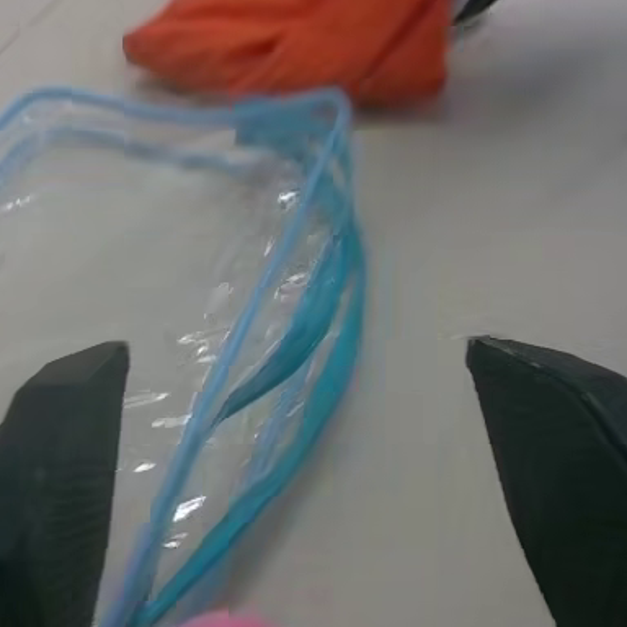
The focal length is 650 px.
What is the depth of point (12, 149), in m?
0.344
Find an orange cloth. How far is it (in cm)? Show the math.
Position in the image: (288, 7)
Endpoints: (159, 13), (451, 13)
Span in pixels = 451 - 159 = 292 px
True span ≈ 16.1 cm
Depth = focal length · true span / span in pixels = 650 · 16.1 / 292 = 35.8 cm
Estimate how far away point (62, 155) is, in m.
0.336
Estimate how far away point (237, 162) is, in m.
0.318
